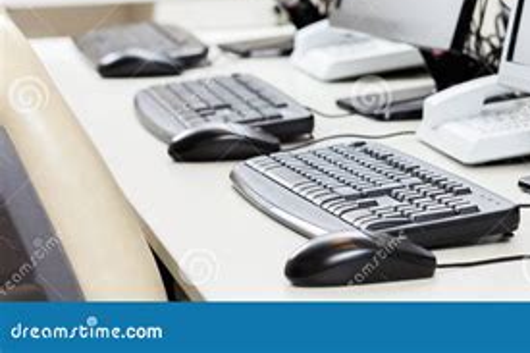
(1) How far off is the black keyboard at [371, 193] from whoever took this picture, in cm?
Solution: Roughly 214 cm
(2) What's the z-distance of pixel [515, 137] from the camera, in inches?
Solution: Roughly 95 in
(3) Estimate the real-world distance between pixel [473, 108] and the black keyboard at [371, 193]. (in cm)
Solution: Roughly 39 cm
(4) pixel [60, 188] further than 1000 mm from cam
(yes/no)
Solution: Yes
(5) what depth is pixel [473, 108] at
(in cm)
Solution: Roughly 252 cm
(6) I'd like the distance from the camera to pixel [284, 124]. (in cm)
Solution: Roughly 257 cm
